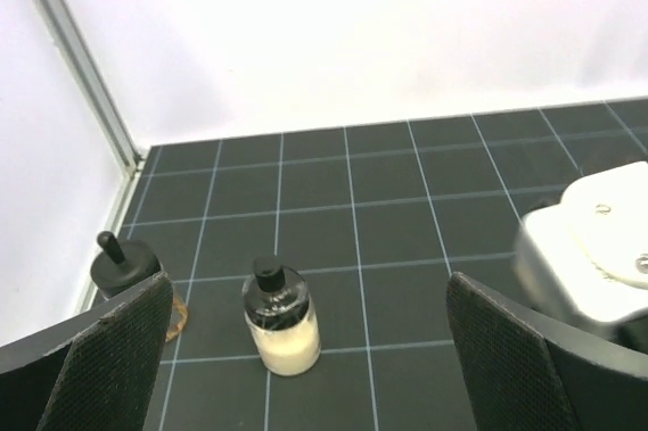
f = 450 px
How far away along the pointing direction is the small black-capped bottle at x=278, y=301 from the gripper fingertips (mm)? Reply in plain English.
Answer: 117 mm.
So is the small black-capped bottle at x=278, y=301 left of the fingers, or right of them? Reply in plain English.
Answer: Pretty sure it's left.
